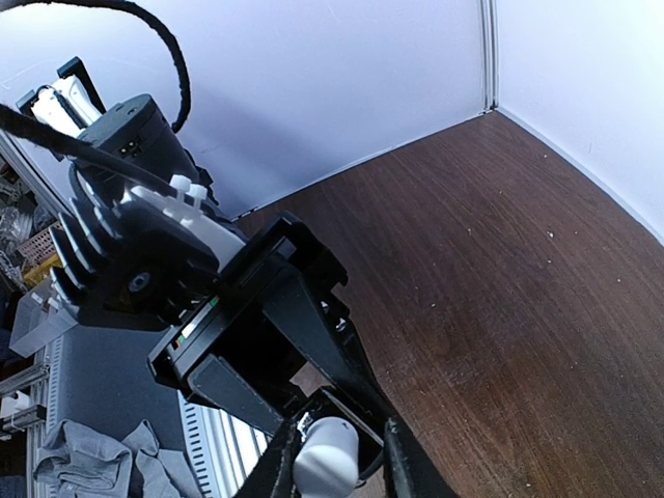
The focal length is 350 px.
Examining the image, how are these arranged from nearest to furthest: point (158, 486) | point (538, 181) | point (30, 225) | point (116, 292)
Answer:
point (116, 292) → point (158, 486) → point (538, 181) → point (30, 225)

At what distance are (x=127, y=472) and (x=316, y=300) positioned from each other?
19.00 inches

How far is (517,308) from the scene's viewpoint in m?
0.45

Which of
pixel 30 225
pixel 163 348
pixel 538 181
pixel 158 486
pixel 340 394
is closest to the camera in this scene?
pixel 340 394

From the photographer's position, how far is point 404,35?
61.7cm

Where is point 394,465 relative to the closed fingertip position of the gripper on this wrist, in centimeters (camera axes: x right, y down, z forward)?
(1.2, -0.2, -2.0)

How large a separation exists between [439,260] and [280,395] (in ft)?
1.42

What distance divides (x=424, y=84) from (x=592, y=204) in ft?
1.43

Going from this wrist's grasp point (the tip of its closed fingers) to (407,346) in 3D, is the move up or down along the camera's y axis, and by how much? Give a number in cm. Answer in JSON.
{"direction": "down", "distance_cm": 8.0}

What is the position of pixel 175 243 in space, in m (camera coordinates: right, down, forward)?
(-0.043, -0.001, 0.088)

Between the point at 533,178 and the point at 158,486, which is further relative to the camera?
the point at 533,178

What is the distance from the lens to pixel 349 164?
0.76m

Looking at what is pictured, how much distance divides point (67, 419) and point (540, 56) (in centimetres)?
118.6

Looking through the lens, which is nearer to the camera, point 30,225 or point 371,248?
point 371,248

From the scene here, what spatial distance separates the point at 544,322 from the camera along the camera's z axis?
42.3 centimetres

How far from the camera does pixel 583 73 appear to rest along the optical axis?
0.48 m

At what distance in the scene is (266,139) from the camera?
67.7 centimetres

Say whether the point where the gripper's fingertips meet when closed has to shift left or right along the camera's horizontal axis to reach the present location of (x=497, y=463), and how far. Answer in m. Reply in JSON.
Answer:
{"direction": "right", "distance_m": 0.187}

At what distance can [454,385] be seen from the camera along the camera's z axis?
407 mm

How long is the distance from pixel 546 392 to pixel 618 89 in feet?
1.65

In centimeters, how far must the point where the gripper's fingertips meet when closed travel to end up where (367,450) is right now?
1.8

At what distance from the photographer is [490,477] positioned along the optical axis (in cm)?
32.3

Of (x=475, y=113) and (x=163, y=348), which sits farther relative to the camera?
(x=475, y=113)

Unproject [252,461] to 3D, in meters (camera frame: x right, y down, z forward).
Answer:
(-0.111, 0.283, 0.397)

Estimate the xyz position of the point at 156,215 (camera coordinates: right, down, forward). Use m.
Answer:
(-0.047, -0.008, 0.083)

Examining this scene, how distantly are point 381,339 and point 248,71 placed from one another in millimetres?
507

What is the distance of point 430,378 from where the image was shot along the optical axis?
423mm
